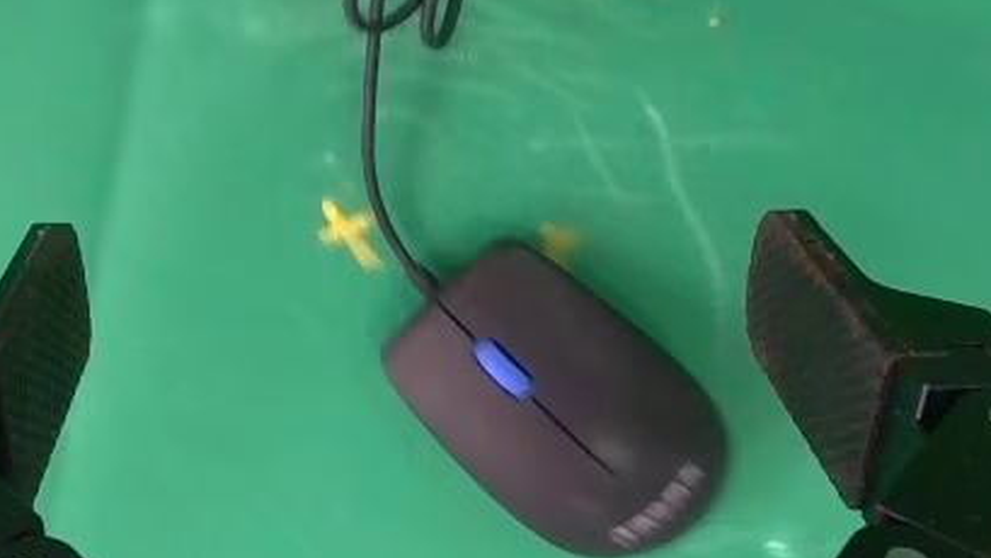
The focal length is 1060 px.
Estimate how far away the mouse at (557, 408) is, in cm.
29.7
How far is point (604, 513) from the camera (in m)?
0.295
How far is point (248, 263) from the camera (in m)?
0.272
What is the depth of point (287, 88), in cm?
25.6
